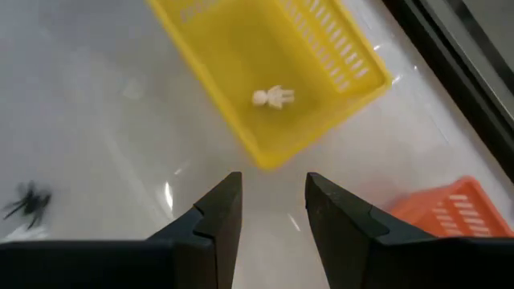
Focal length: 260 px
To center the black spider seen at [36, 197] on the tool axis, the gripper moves 18.1 centimeters left and 5.4 centimeters down.
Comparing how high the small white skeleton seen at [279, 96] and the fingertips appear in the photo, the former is higher.
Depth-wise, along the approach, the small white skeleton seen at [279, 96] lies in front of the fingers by 12.3 centimeters.
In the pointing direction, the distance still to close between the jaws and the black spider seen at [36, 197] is 7.7 centimeters.
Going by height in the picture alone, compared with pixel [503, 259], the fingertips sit higher.
